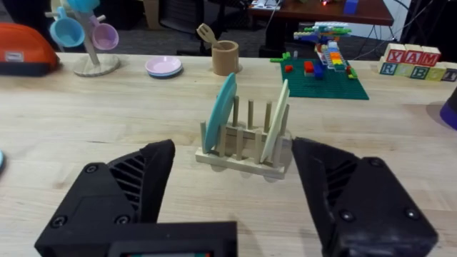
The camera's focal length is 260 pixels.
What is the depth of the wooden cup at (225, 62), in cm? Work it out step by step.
Actual size ≈ 7.7 cm
Opposite edges: (225, 41), (225, 75)
Size in the image = 75 - 41 = 34 px
Distance from the camera = focal length * actual size / size in the image = 260 * 7.7 / 34 = 58.9 cm
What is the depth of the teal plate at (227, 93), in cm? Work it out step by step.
Actual size ≈ 10.3 cm
Opposite edges: (206, 150), (234, 76)
Size in the image = sqrt((234 - 206)^2 + (150 - 76)^2) = 79 px
Distance from the camera = focal length * actual size / size in the image = 260 * 10.3 / 79 = 33.9 cm
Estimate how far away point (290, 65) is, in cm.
60.0
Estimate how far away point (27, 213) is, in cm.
31.7
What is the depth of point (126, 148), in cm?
40.1
